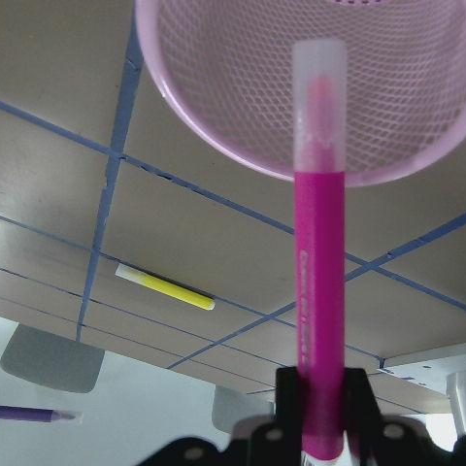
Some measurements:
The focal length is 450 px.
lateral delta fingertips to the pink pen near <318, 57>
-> left by 0.3cm
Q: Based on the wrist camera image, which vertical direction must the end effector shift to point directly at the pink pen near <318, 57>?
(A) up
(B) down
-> A
